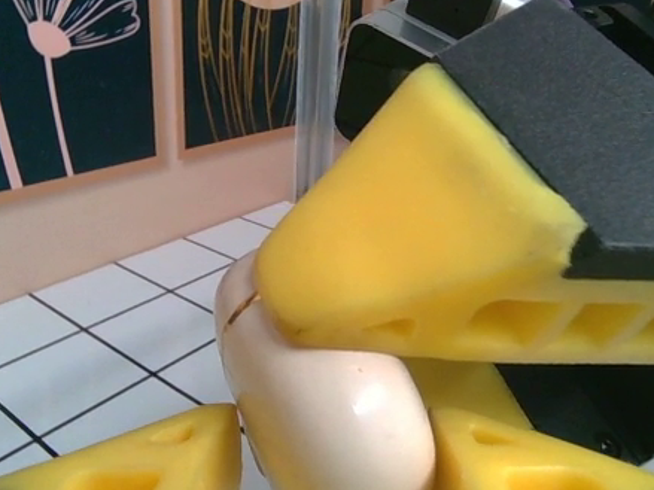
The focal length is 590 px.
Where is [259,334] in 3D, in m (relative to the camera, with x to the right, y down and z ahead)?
(-0.009, 0.012, 0.079)

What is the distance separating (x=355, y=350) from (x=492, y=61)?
0.04 metres

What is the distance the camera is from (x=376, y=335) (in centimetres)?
7.5

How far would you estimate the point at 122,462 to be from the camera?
7.0 cm

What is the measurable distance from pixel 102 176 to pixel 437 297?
2.028 ft

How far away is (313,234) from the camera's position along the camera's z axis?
0.08m

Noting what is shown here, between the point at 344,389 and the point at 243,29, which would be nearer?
the point at 344,389

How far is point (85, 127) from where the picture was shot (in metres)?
0.59

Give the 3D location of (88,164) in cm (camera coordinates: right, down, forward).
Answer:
(-24.9, -8.4, 60.9)

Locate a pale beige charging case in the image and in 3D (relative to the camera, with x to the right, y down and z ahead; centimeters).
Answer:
(329, 432), at (0.0, 2.3, 7.2)

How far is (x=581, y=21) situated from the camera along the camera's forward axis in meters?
0.08

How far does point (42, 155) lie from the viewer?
56.5 centimetres

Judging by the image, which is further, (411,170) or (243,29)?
(243,29)

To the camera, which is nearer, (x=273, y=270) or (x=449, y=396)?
(x=273, y=270)

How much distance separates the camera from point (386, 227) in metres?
0.07

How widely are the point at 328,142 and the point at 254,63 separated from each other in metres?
0.17

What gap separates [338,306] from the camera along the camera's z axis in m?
0.07

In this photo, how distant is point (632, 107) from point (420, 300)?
1.50 inches
